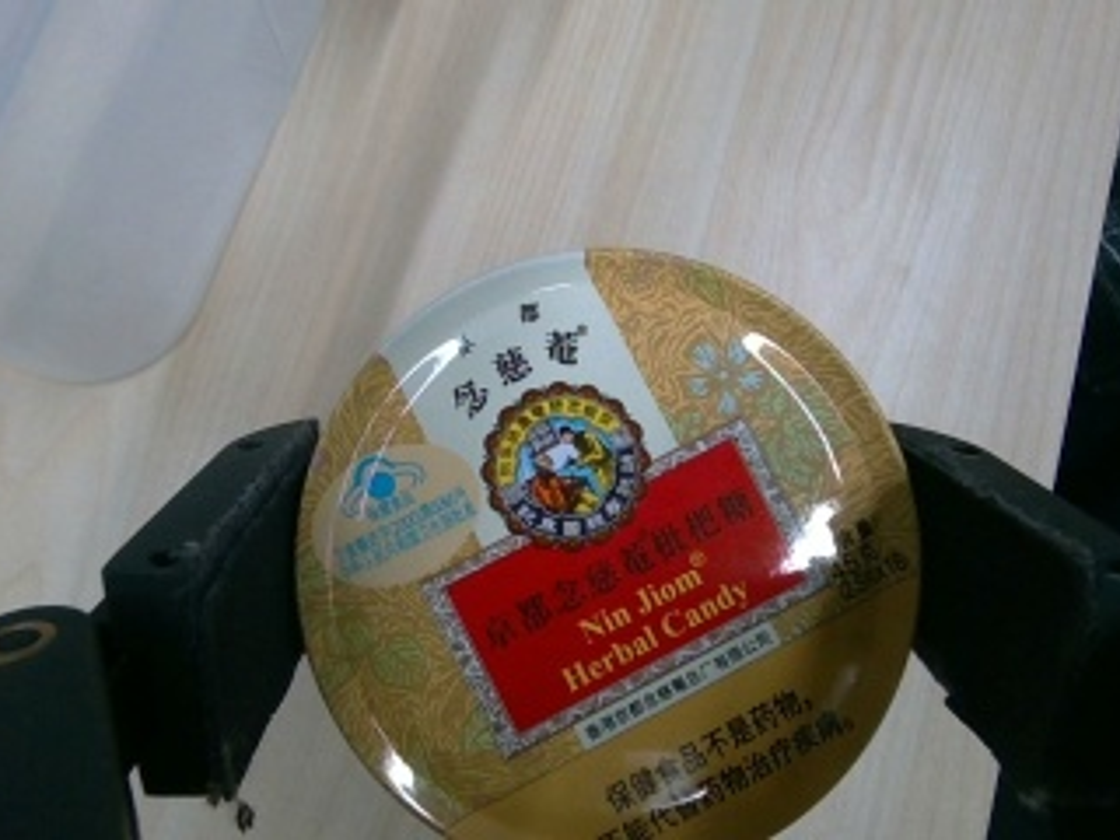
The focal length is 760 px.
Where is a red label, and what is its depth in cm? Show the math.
Location: (575, 617)
Edges: (484, 664), (769, 514)
Apparent span = sqrt((769 - 484)^2 + (664 - 514)^2) = 322 px
Physical span ≈ 3.4 cm
Depth = focal length * physical span / apparent span = 760 * 3.4 / 322 = 8.0 cm
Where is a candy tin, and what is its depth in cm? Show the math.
Location: (607, 561)
Edges: (299, 546), (915, 546)
Apparent span = 915 - 299 = 616 px
Physical span ≈ 6.7 cm
Depth = focal length * physical span / apparent span = 760 * 6.7 / 616 = 8.3 cm
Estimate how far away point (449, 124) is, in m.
0.20
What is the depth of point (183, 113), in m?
0.16
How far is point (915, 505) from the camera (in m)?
0.09
